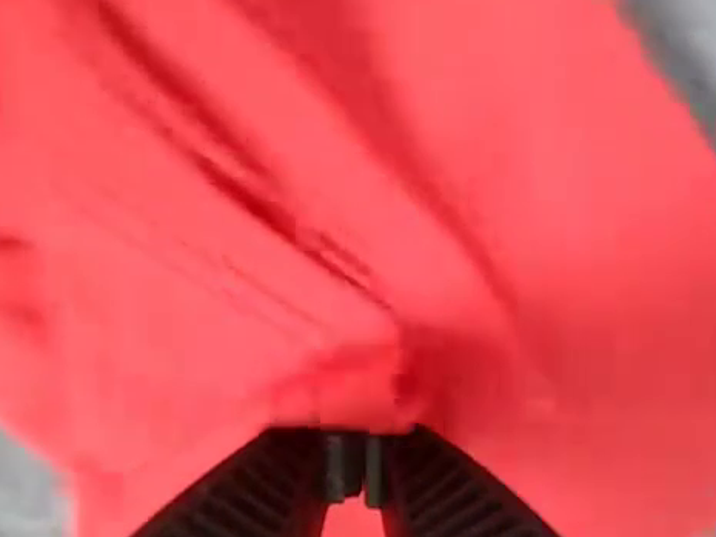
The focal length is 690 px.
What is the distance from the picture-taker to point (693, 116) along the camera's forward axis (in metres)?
0.111

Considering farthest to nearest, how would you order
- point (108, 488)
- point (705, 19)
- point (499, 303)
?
point (108, 488), point (499, 303), point (705, 19)

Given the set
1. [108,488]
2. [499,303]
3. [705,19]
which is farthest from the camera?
[108,488]

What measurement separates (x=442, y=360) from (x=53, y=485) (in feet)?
0.324

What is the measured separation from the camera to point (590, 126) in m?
0.109

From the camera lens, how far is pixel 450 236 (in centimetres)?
12.1

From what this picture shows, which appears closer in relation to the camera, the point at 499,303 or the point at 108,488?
the point at 499,303

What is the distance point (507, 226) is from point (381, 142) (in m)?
0.026

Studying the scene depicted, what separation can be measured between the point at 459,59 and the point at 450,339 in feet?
0.165

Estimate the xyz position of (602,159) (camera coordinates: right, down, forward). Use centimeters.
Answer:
(4.0, -1.8, 11.1)

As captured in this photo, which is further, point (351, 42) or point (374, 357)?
point (374, 357)

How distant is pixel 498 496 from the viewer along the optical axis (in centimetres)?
10.0

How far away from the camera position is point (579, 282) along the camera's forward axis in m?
0.122

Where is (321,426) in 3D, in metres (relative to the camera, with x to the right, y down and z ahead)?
(-0.007, 0.028, 0.124)

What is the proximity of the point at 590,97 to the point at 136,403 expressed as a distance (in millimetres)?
105

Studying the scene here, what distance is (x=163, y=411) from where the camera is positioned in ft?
0.477

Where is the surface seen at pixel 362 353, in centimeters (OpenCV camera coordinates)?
(0.1, 1.6, 13.2)

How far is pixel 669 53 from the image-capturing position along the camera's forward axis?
10.7 cm

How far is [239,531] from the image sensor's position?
0.307 ft

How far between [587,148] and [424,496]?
0.200 feet

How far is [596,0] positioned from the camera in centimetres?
10.4

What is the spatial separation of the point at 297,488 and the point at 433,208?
0.168 ft
